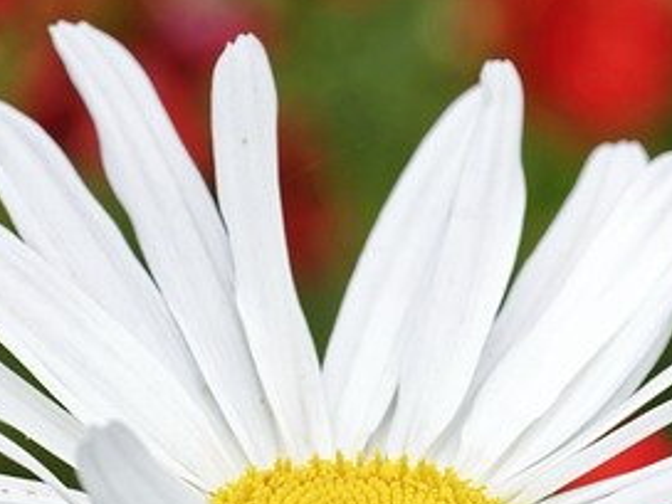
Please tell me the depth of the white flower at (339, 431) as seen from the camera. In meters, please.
0.273
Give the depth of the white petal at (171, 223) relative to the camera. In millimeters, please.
267
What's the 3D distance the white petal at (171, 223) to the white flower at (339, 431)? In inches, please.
0.8
